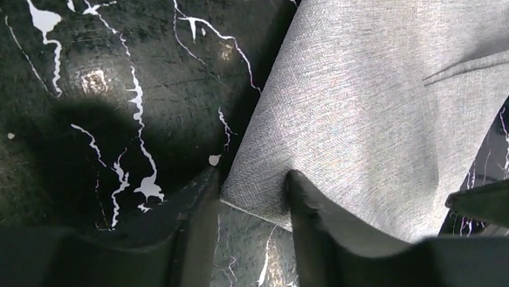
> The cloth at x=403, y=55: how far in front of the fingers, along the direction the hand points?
96 mm
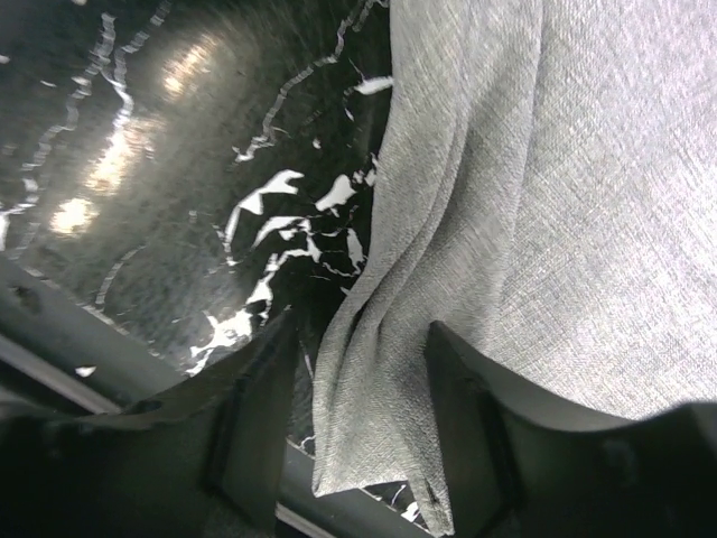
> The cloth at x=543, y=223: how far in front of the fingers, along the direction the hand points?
30 mm
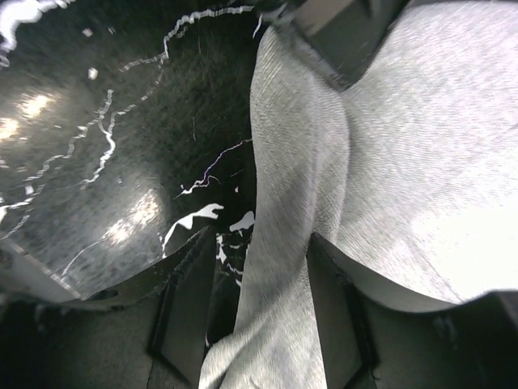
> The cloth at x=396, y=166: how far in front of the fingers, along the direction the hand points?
32 mm
